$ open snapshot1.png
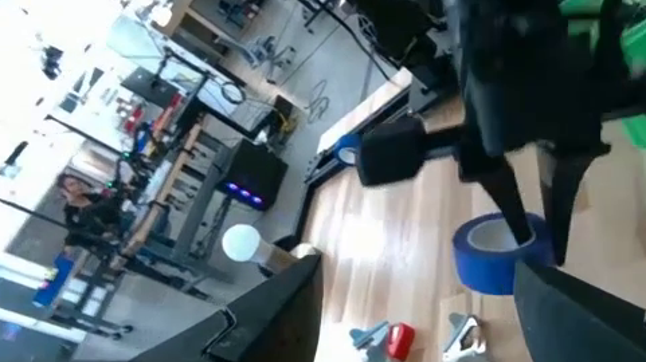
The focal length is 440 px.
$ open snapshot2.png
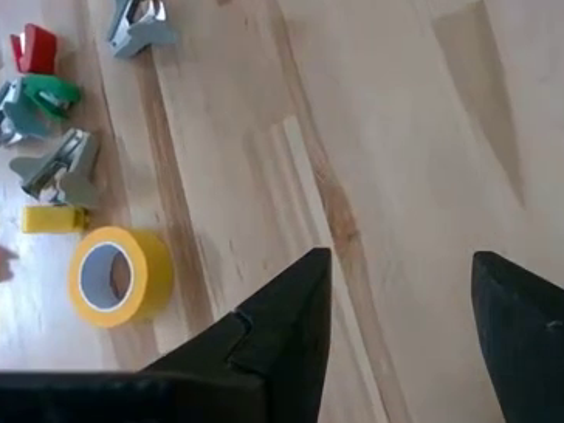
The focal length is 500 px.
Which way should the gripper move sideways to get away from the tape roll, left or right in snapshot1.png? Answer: left
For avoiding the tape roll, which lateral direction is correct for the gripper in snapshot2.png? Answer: right
